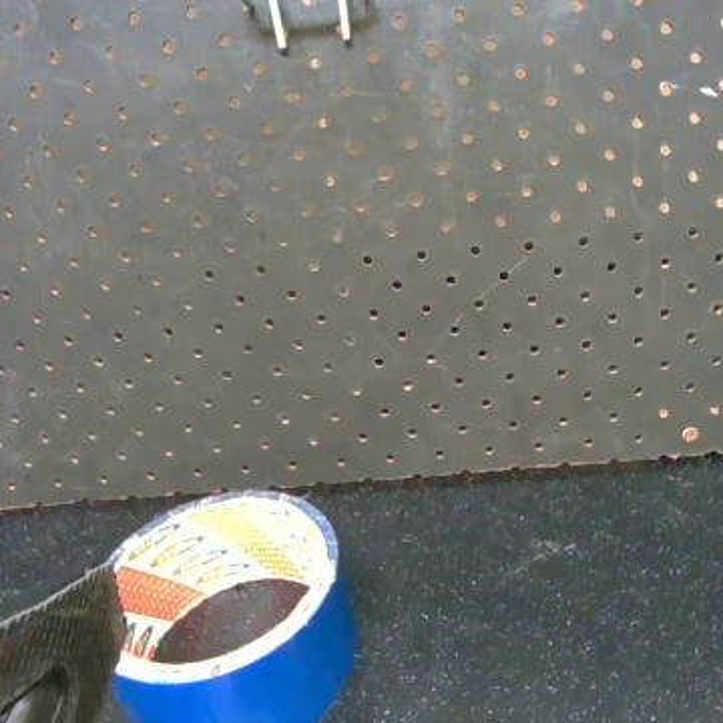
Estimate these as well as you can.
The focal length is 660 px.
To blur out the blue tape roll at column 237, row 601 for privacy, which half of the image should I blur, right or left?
left
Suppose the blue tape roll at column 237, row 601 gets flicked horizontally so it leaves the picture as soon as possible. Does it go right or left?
left
